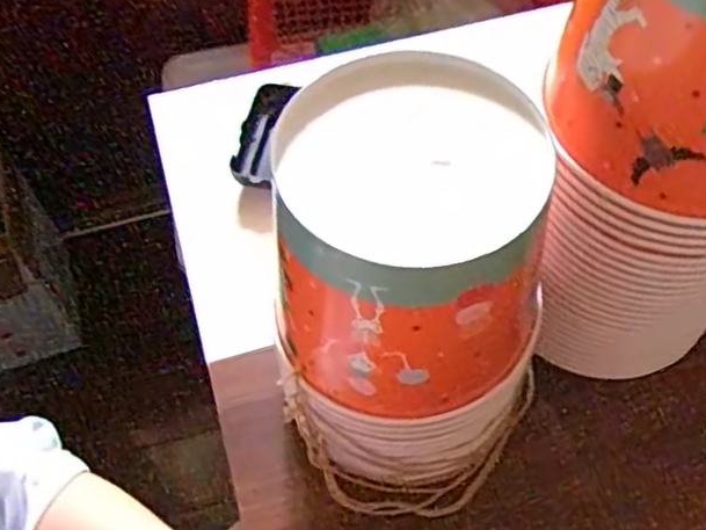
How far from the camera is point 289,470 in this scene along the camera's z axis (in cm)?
50.3

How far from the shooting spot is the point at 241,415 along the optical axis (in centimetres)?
53.4

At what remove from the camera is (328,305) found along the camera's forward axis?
35.8 centimetres

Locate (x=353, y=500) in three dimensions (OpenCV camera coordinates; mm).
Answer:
(0, 155, 493)

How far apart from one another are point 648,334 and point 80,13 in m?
0.633

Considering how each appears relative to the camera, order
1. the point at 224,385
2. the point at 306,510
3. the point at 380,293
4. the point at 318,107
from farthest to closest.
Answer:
1. the point at 224,385
2. the point at 306,510
3. the point at 318,107
4. the point at 380,293

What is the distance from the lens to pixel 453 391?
1.308 feet

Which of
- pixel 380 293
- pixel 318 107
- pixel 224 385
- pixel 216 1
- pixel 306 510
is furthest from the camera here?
pixel 216 1

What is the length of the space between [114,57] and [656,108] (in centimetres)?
69.3

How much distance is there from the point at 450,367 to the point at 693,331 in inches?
9.20

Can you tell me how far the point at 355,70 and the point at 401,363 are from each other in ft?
0.489

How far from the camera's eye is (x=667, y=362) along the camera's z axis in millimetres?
537

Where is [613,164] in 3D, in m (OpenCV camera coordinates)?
(0.131, -0.051, 0.378)

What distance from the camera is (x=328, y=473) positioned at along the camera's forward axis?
494mm

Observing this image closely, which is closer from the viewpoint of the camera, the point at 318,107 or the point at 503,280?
the point at 503,280

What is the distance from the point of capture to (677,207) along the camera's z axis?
377mm

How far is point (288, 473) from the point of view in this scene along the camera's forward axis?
50.2 cm

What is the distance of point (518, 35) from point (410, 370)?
50.3 centimetres

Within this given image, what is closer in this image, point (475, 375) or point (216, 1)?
point (475, 375)

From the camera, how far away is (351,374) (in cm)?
39.3

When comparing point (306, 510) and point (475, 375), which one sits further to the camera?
point (306, 510)

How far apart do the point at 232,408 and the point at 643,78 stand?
35.0 centimetres

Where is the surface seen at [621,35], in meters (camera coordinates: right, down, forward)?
(0.121, -0.103, 0.338)
